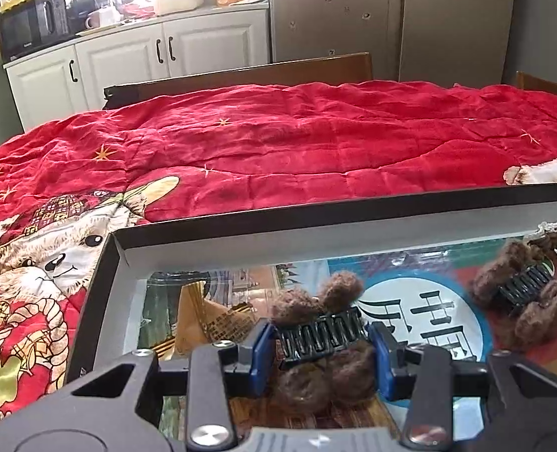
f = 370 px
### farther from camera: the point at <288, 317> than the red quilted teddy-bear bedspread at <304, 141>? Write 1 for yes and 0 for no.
0

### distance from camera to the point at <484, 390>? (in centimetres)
8.0 centimetres

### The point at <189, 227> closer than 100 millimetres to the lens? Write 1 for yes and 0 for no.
0

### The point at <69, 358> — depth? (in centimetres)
13.6 centimetres

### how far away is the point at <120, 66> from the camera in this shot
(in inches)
58.3 inches

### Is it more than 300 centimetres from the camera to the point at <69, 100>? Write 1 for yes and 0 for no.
0

